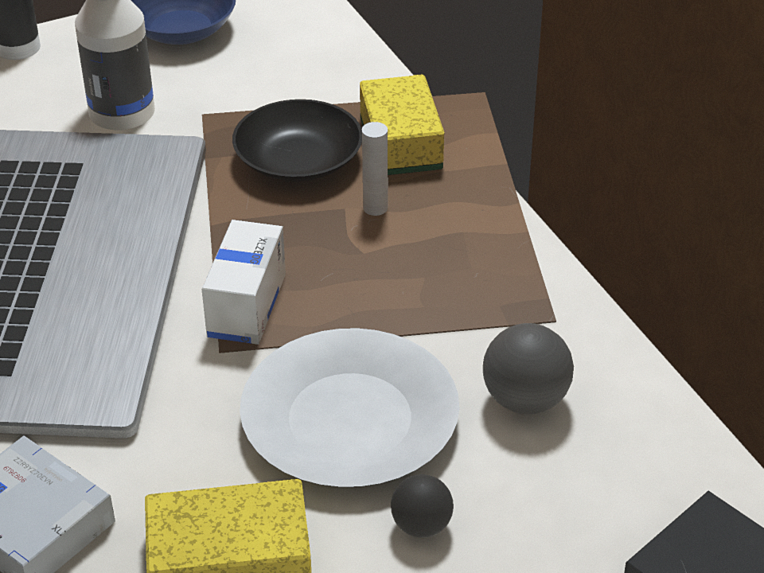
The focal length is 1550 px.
Operator: How much distance separates the camera from the point at <213, 95> (m)? Digits only.
Robot: 1.46
Operator: Is the ball at <528, 368> further back in the scene than the bowl at <297, 139>? Return a boolean.
Robot: false
Operator: am i right that the point at <172, 1> is further from camera than the box at <243, 282>
Return a boolean.
Robot: true
